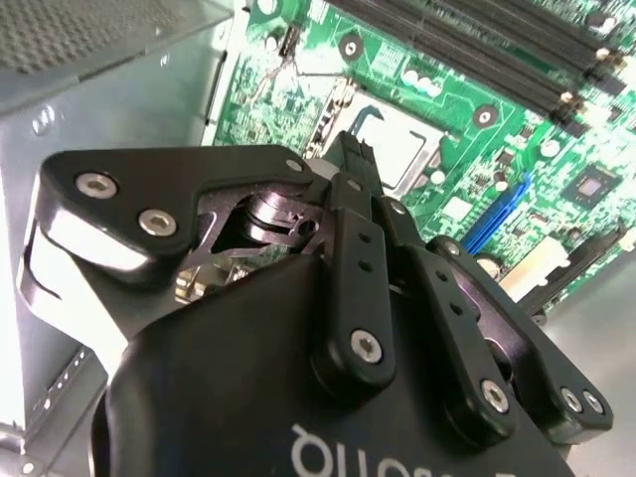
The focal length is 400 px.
the spot at (569, 405) z distance from camera:
9 centimeters
the spot at (616, 320) z distance from camera:
26 centimeters
measured depth of the spot at (584, 290):
25 centimeters
the spot at (616, 342) vs the spot at (480, 124) nearer:
the spot at (480, 124)
depth at the spot at (266, 90):
20 centimeters
